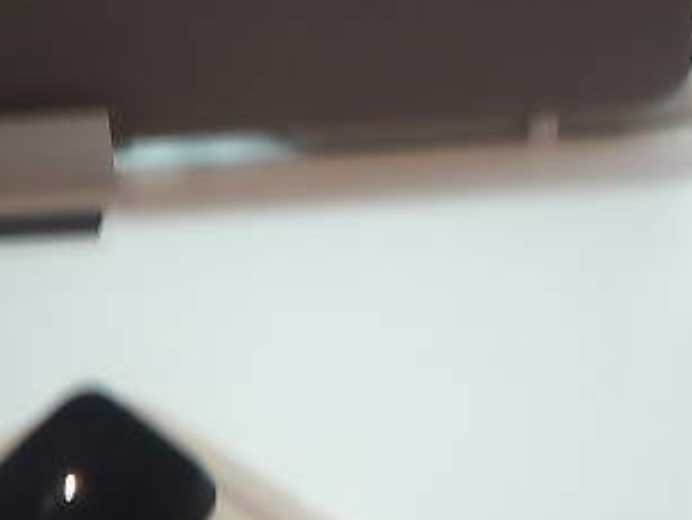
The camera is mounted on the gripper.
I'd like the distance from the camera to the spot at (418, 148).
The spot at (418, 148) sits about 81.0 centimeters away.
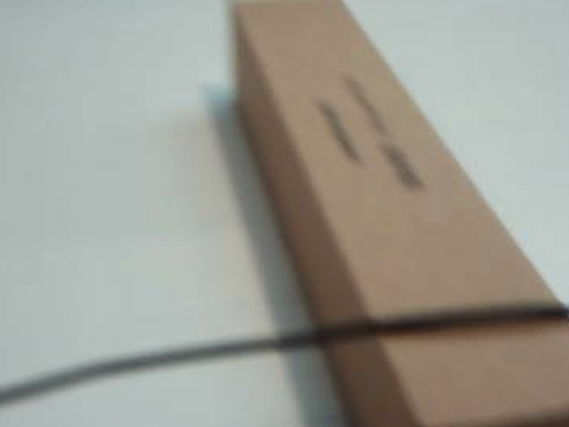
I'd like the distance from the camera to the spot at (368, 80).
The spot at (368, 80) sits about 34.5 centimeters away.
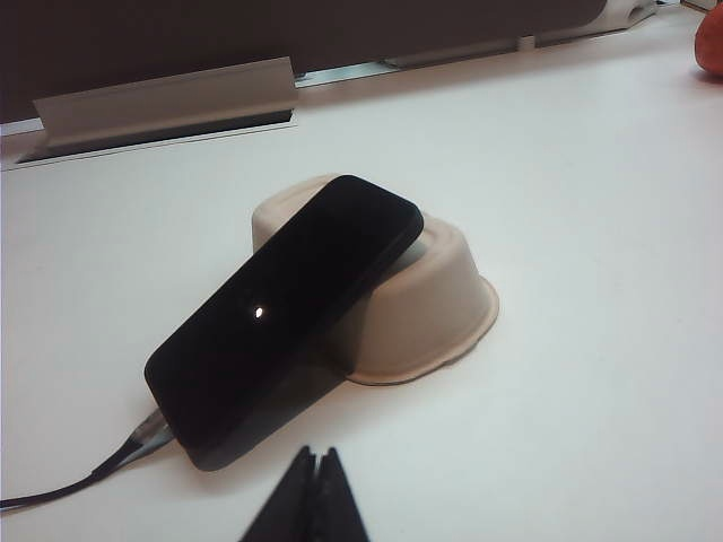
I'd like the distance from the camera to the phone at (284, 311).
The phone at (284, 311) sits about 25.8 centimeters away.
